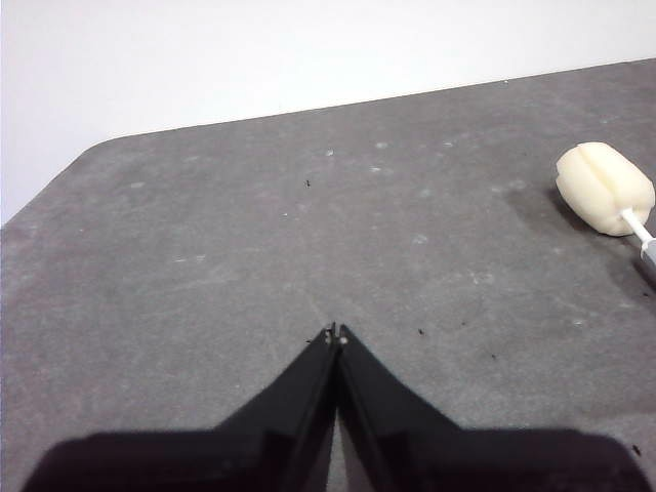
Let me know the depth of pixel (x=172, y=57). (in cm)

Roughly 68.4 cm

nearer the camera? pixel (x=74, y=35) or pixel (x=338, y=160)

Pixel (x=338, y=160)

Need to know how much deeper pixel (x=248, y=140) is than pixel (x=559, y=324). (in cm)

Roughly 36.5 cm

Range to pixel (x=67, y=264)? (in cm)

Roughly 42.6 cm

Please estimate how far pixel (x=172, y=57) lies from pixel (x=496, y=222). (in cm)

Roughly 53.9 cm

